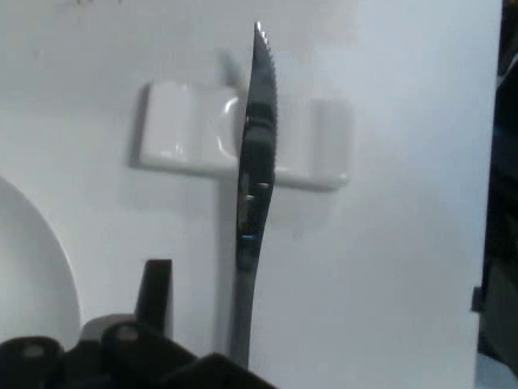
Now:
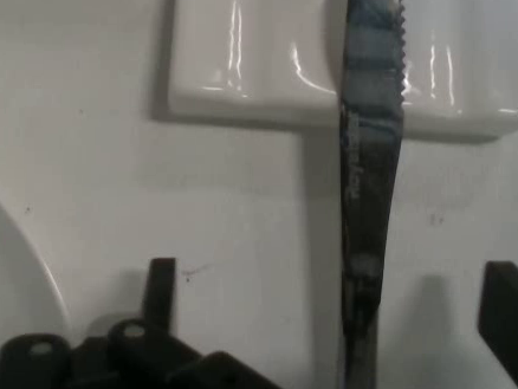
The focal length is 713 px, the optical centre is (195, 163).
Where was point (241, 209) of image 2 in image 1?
[180, 225]
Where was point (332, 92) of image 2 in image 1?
[236, 159]
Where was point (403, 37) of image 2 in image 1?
[277, 131]
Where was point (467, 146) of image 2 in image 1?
[317, 193]
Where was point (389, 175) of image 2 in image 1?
[264, 210]
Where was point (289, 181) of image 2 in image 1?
[210, 209]
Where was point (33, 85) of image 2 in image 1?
[58, 142]
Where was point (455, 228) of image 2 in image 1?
[306, 242]
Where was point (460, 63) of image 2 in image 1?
[311, 146]
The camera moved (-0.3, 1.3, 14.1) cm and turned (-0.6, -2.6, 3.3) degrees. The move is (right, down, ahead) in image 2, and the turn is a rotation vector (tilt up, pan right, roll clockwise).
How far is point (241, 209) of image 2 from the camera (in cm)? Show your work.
Same point in image 1: (180, 225)
Lens distortion: small
With the camera's turn undone = (180, 225) rotated by (0.6, 2.6, -3.3) degrees = (216, 217)
Parallax in x = 216 − 241 = -25 px
Pixels from centre = 216 − 195 = 21 px
Depth = (focal length × move right − pixels from centre × move ahead) / parallax = (713 × (-0.3) − 21 × 14.1) / (-25) = (-213.9 − 296.1) / (-25) = -510 / (-25) = 20.4 cm
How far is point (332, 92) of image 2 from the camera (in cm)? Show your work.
Same point in image 1: (236, 159)
Lens distortion: small
With the camera's turn undone = (236, 159) rotated by (0.6, 2.6, -3.3) degrees = (268, 148)
Parallax in x = 268 − 332 = -64 px
Pixels from centre = 268 − 195 = 73 px
Depth = (focal length × move right − pixels from centre × move ahead) / parallax = (713 × (-0.3) − 73 × 14.1) / (-64) = (-213.9 − 1029.3) / (-64) = -1243.2 / (-64) = 19.4 cm
